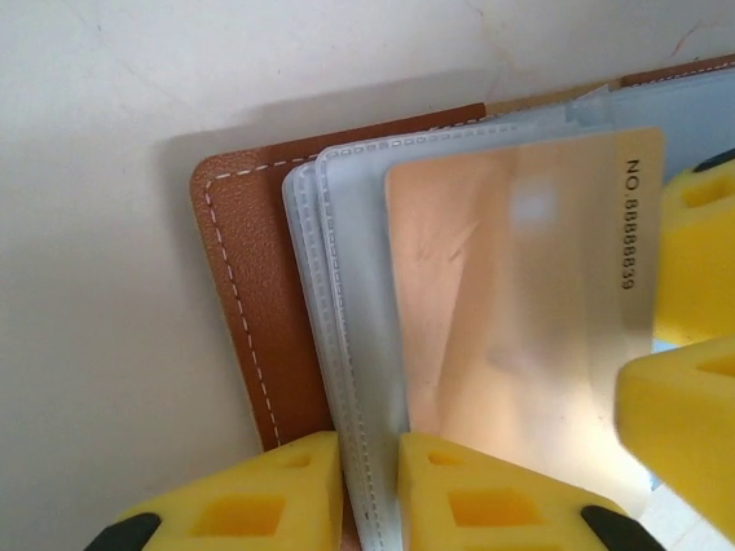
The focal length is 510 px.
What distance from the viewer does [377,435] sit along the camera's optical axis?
90mm

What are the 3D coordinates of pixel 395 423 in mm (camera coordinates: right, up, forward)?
(5, -26, 91)

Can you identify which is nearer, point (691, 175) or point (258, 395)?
point (258, 395)

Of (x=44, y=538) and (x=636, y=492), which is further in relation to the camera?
(x=636, y=492)

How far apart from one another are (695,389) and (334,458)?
0.171 ft

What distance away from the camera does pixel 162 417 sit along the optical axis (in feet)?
0.28

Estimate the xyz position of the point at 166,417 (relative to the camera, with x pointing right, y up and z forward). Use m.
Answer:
(-0.034, -0.024, 0.084)

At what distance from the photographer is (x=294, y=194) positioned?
7.6 cm

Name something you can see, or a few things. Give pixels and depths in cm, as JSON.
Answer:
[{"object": "tan credit card", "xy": [516, 308], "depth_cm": 9.5}]

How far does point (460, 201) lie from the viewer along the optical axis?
85 millimetres

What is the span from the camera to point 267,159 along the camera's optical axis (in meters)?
0.08

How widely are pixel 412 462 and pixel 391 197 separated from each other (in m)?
0.04

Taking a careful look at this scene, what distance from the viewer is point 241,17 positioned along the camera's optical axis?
0.269 ft

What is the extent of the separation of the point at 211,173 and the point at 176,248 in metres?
0.01

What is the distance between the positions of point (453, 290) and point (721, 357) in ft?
0.13

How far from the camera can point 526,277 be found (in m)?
0.09

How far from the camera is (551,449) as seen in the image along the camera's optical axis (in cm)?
10.7
